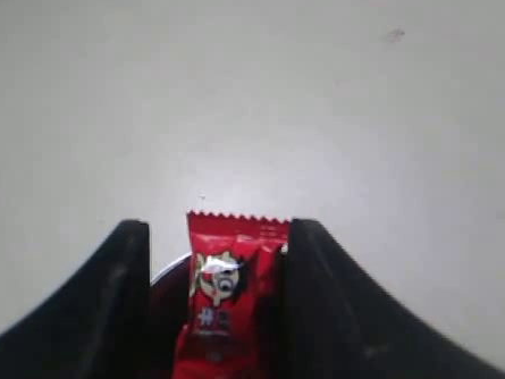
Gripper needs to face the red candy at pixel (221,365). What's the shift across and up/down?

Move the gripper 0.0 cm right and 1.1 cm down.

